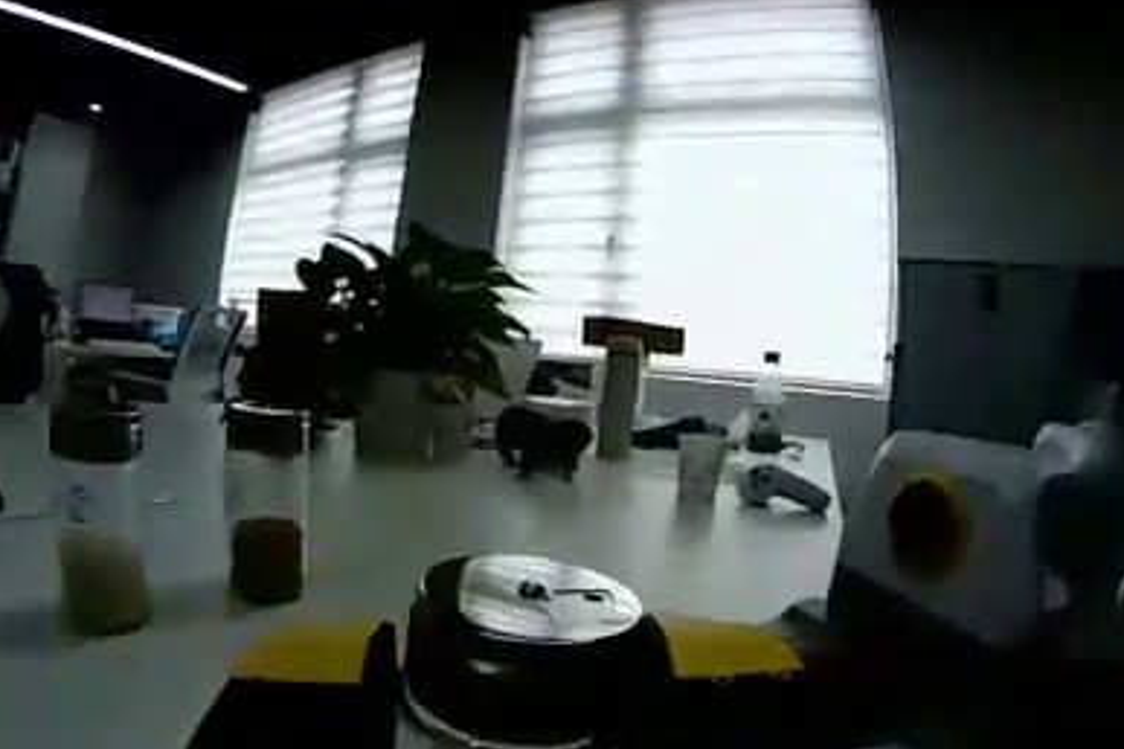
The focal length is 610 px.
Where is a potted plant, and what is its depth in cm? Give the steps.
Location: (416, 314)
Endpoints: (327, 364), (509, 315)
Apparent size = √((509 − 327)² + (364 − 315)²) = 188 px
Physical size ≈ 30.3 cm
Depth = focal length × physical size / apparent size = 610 × 30.3 / 188 = 98.3 cm
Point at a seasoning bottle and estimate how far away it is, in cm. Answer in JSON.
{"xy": [265, 471], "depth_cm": 33.5}
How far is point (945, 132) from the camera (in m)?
1.778
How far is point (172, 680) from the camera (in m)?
0.223
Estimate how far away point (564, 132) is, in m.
2.665
